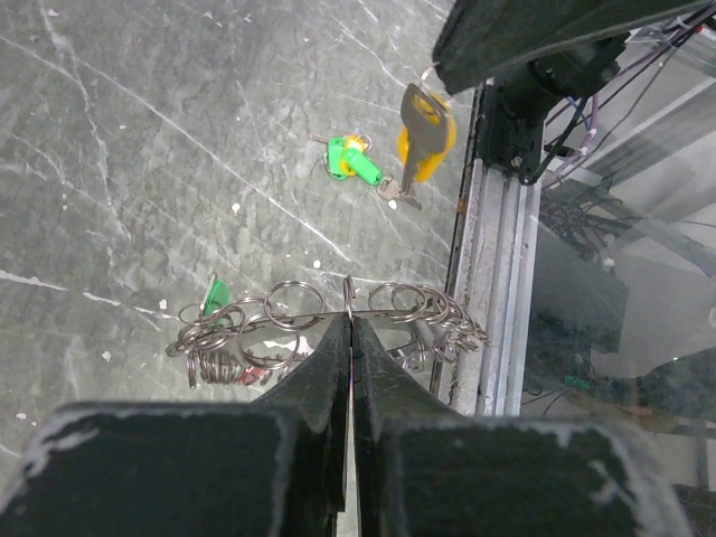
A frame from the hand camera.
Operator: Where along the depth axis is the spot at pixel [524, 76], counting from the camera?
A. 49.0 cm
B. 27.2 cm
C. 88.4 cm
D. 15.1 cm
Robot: A
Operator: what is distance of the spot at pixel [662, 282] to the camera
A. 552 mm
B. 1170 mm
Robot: A
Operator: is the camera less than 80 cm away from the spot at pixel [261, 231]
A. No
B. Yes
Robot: B
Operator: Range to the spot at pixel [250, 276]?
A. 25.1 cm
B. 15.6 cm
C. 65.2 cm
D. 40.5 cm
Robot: D
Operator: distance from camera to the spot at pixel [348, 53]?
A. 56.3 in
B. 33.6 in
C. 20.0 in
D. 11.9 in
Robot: C
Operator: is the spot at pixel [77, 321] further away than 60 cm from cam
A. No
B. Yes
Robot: A
